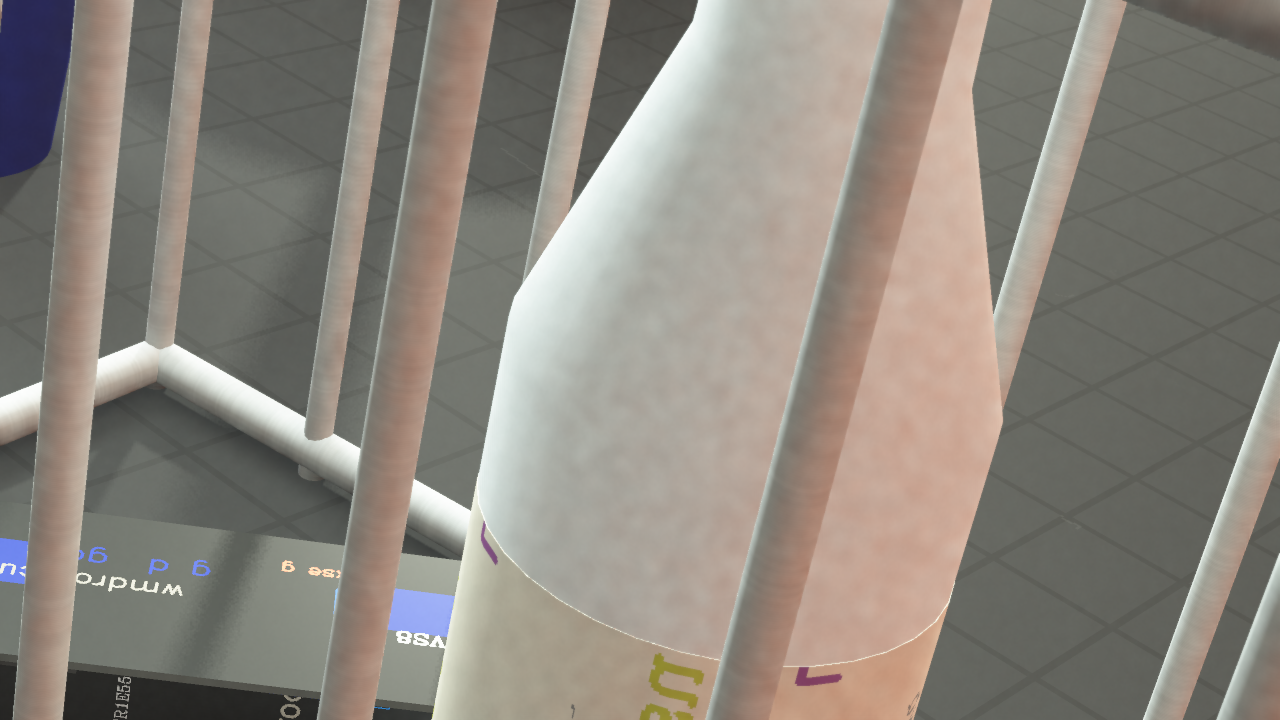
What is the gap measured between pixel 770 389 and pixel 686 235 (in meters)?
0.019

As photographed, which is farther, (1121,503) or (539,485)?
(1121,503)

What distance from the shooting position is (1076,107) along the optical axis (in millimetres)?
378

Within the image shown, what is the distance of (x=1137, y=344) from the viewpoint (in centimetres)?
64.0

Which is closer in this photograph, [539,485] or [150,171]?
[539,485]

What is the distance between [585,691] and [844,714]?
0.030m

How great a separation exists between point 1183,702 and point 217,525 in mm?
195

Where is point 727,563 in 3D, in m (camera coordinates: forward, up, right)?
(0.265, -0.022, 0.010)

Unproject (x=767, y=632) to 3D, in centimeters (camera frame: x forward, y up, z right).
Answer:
(22.6, -2.6, 1.2)

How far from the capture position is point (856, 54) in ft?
0.825

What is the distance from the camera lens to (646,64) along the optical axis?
75.1 centimetres

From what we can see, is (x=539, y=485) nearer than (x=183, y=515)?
Yes

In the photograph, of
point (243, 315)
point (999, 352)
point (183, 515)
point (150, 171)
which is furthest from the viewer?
point (150, 171)

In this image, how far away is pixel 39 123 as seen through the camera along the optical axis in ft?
1.964

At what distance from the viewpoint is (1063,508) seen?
0.554 metres

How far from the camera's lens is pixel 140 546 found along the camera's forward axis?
1.322 feet

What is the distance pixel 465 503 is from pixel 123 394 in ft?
0.252

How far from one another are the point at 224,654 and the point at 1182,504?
0.269m

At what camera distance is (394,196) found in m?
0.632

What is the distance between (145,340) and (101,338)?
0.073 feet

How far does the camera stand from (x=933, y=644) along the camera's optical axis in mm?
291

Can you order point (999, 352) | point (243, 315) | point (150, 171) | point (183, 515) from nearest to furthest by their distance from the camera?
point (999, 352), point (183, 515), point (243, 315), point (150, 171)

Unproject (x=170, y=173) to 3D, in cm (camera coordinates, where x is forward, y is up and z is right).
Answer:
(49.9, 3.9, -9.7)
